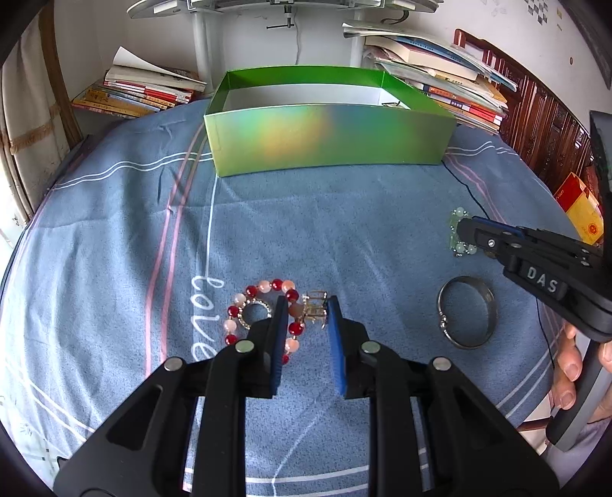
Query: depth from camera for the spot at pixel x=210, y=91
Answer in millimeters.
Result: 421mm
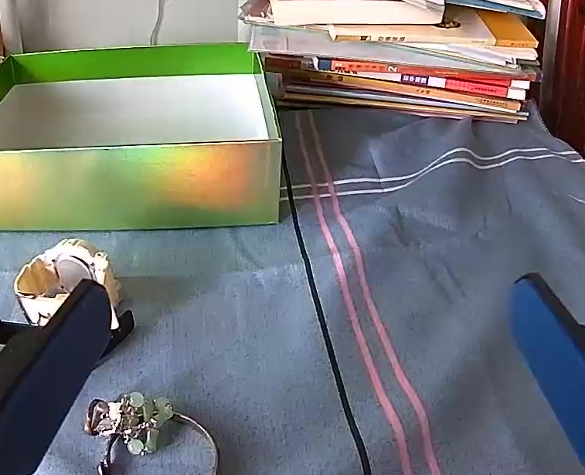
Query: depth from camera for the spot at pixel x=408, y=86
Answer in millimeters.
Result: 483mm
